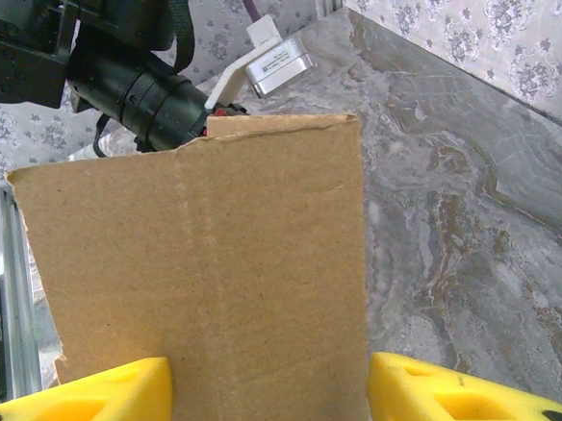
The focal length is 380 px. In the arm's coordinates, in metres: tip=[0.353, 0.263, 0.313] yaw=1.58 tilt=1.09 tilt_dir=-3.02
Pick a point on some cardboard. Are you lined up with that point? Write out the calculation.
Cardboard: at (210, 255)
Where the gripper would land if lowered vertically: (270, 373)
Offset right in the picture ≈ -0.007 m
Offset up in the picture ≈ 0.018 m
Picture right, in the arm's axes = (cos(yaw), sin(yaw)) = (cos(1.58), sin(1.58)) = (-0.009, 1.000)
Picture up, in the arm's axes = (-sin(yaw), cos(yaw)) = (-1.000, -0.009)
Move = offset right × picture right + offset up × picture up = -0.007 × (-0.009, 1.000) + 0.018 × (-1.000, -0.009) = (-0.018, -0.007) m
Target = tip + move = (0.353, 0.263) + (-0.018, -0.007) = (0.335, 0.256) m
Distance to move = √((-0.018)² + (-0.007)²) = 0.019 m
Lined up (within 0.02 m)? 0.019 < 0.02, so yes
